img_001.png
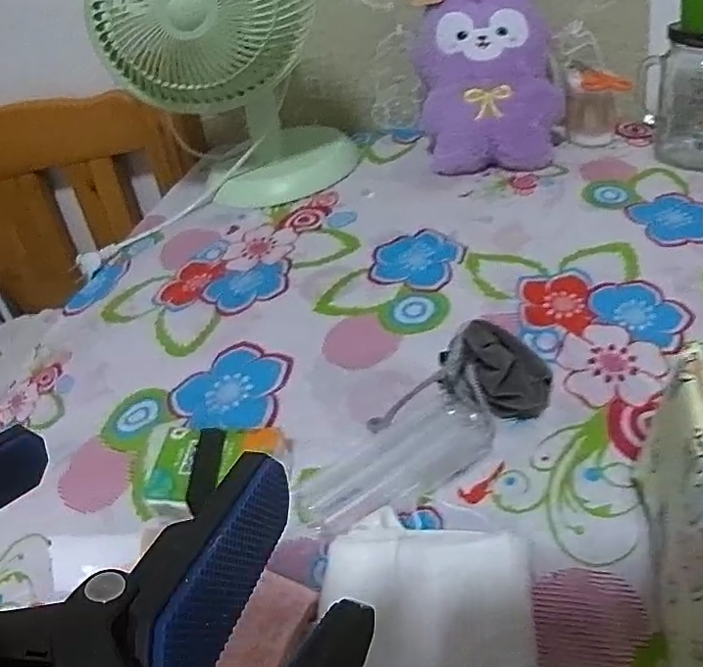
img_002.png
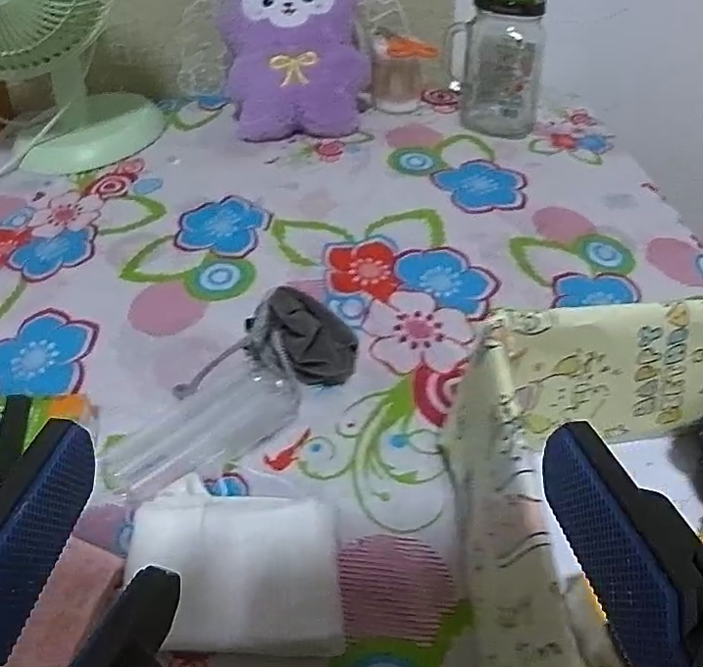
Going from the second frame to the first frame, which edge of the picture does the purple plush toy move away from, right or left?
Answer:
left
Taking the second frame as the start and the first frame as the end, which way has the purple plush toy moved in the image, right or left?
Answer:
right
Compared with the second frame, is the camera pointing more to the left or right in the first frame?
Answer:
left
